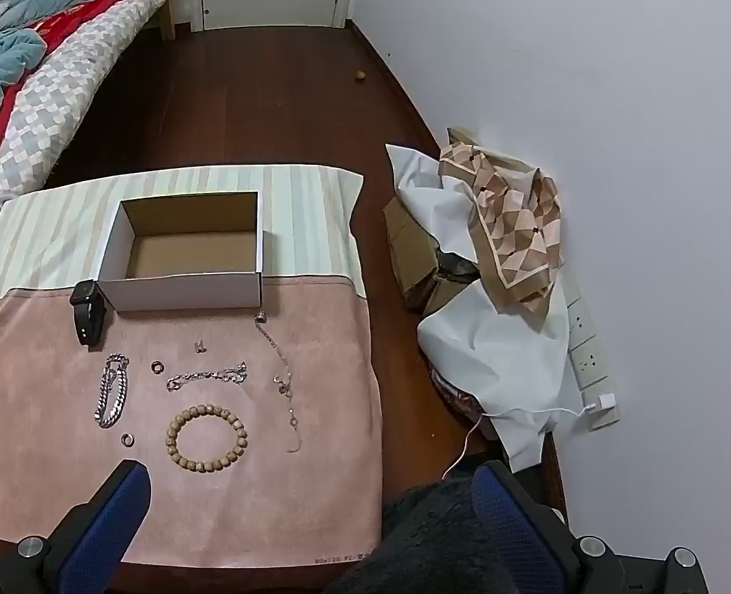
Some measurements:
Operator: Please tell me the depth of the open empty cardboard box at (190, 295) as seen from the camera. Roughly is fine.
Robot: 15 inches
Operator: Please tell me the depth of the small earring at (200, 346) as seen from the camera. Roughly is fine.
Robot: 15 inches
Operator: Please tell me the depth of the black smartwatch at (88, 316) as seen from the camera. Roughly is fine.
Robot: 13 inches
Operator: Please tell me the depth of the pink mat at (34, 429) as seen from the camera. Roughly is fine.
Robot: 11 inches
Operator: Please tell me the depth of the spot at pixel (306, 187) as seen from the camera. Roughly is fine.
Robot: 22 inches
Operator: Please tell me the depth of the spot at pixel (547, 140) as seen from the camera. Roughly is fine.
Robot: 31 inches
